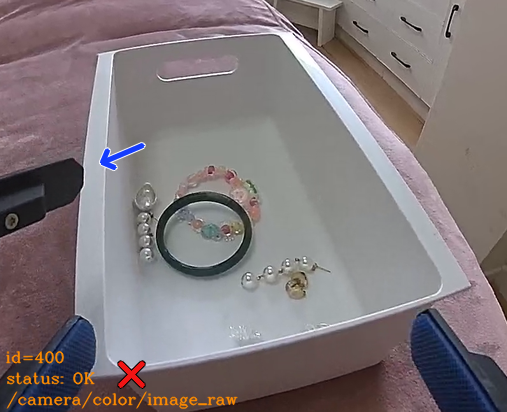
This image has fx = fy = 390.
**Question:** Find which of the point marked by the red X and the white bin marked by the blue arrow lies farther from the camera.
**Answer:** the white bin marked by the blue arrow

